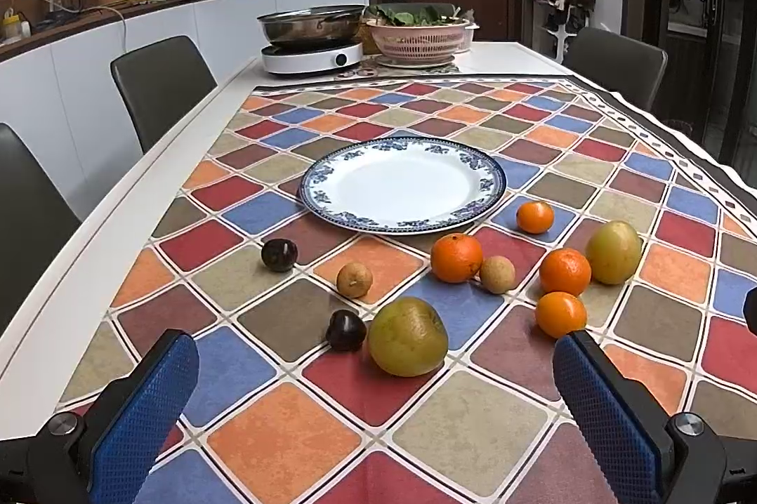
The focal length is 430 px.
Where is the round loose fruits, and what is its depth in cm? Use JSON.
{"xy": [407, 336], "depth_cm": 23.5}
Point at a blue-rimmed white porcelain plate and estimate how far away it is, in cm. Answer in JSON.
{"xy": [469, 163], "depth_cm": 49.3}
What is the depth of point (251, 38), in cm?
200.4
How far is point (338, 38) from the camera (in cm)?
94.8
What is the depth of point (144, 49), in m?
0.913
